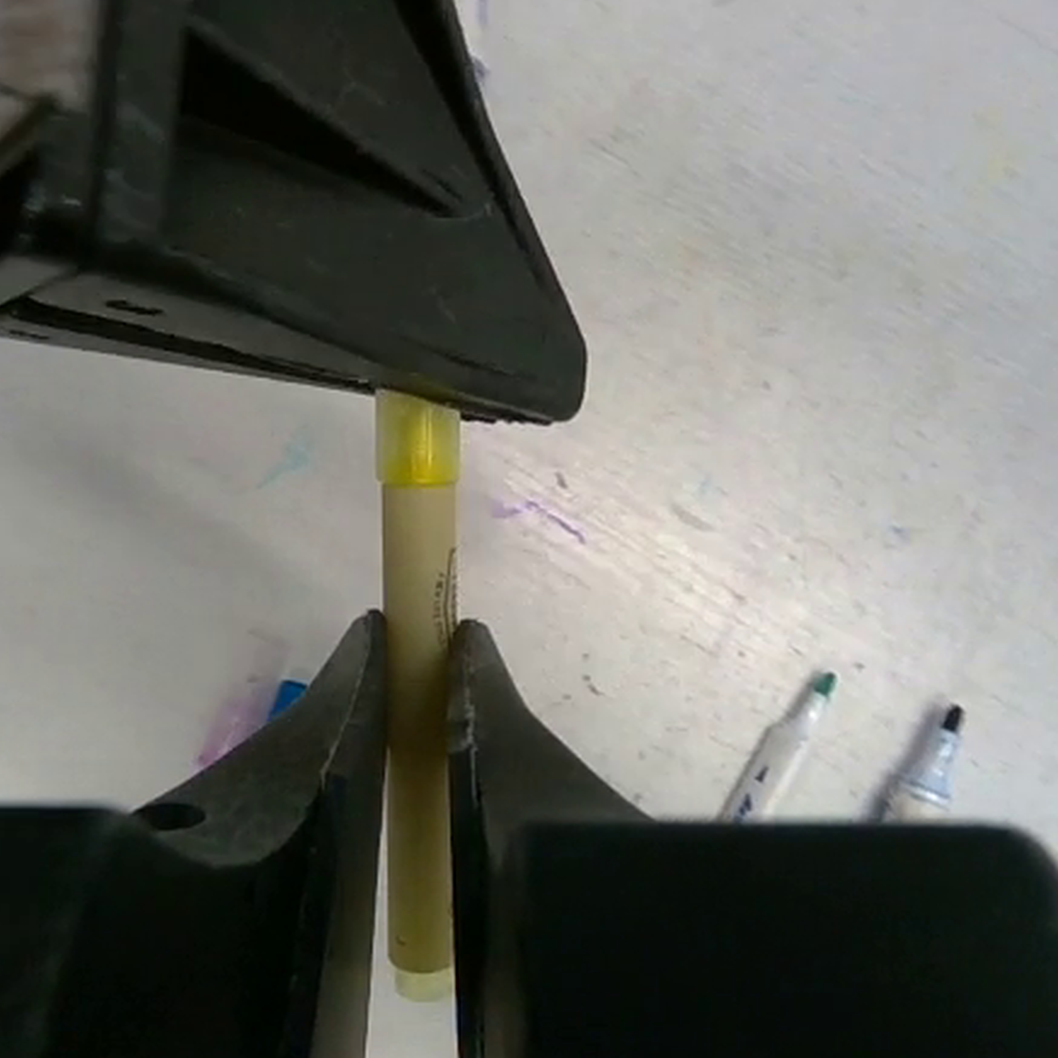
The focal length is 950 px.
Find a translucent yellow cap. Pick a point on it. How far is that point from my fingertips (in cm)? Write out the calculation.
Where the fingertips would meet: at (425, 647), depth ≈ 14.9 cm
Translucent yellow cap: at (420, 432), depth ≈ 13.1 cm
Forward = object depth − fingertip depth = 13.1 − 14.9 = -1.8 cm
Right of the fingertips ≈ 0.0 cm
Down from the fingertips ≈ -3.2 cm
Total distance = √(forward² + right² + down²) = √((-1.8)² + 0.0² + (-3.2)²) = 3.7 cm
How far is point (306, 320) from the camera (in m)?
0.099
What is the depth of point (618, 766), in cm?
26.1
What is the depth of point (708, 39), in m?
0.274
